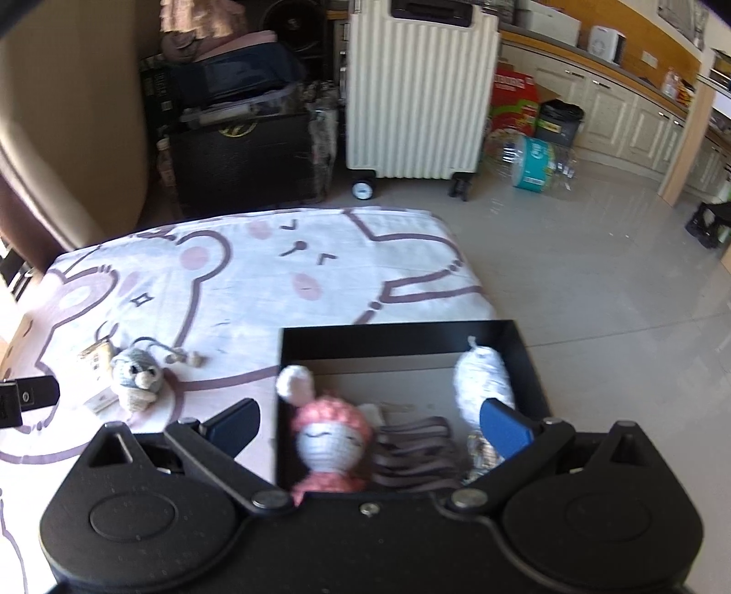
Who's farther from the camera here, the pink crocheted doll at (330, 429) or the bottle pack at (532, 162)?
=> The bottle pack
How much is the distance from the white ribbed suitcase at (418, 91) to the tissue pack at (97, 361)? Round it. Spell it out.
=> Seventy-eight centimetres
Depth order question: does the tissue pack at (97, 361) come after the white ribbed suitcase at (418, 91) going away from the camera?
=> No
Quick one: the mouse at (136, 372) nearer the lens than point (101, 305)?
=> Yes
Work out how far the black box at (402, 336) is from the camera's viewpoint. Round it. Spell it out.
=> Twenty-eight centimetres
